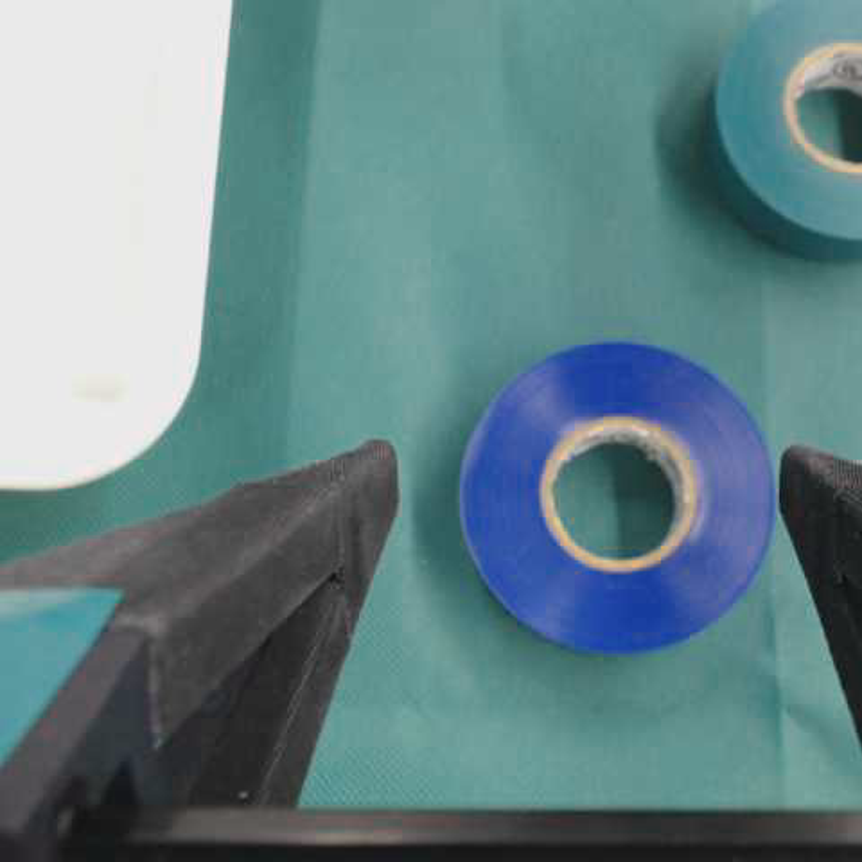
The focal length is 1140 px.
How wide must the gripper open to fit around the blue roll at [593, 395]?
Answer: approx. 7.2 cm
